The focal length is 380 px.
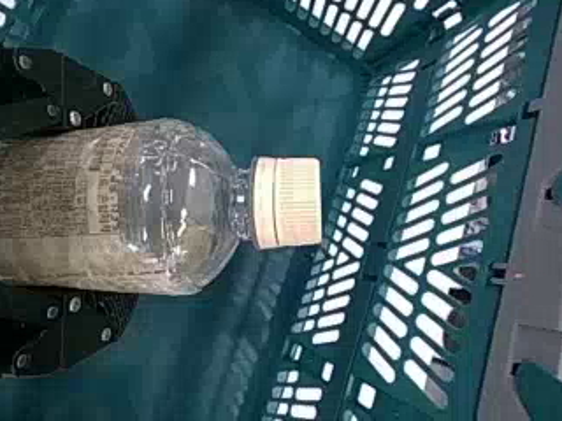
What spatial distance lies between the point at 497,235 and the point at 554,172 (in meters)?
0.040

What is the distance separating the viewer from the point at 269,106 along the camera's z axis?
366mm

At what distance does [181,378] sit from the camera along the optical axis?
0.324 meters

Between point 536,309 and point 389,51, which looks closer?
point 536,309

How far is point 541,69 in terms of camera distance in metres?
0.215

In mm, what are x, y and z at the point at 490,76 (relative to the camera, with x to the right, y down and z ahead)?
(137, -88, 248)

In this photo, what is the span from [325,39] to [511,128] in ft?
0.707

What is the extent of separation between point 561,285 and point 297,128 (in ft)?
0.860

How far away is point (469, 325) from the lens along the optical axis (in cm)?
19.4

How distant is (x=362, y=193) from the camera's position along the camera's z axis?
1.090 feet

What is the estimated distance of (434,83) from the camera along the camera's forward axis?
299 mm

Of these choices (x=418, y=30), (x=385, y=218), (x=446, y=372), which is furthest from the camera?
(x=418, y=30)

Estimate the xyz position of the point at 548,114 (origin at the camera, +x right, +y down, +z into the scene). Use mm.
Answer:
(140, -50, 198)

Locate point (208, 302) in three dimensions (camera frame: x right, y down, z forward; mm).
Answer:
(-65, 81, 337)

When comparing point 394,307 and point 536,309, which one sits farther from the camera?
point 394,307

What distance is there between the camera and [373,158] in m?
0.337

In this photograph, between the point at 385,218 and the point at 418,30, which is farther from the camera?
the point at 418,30

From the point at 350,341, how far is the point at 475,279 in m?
0.102

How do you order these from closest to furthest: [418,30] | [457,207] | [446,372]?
[446,372], [457,207], [418,30]

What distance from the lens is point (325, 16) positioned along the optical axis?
35.7cm

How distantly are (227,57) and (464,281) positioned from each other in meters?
0.276

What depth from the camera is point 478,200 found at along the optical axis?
219mm

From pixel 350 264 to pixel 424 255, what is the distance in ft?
0.250
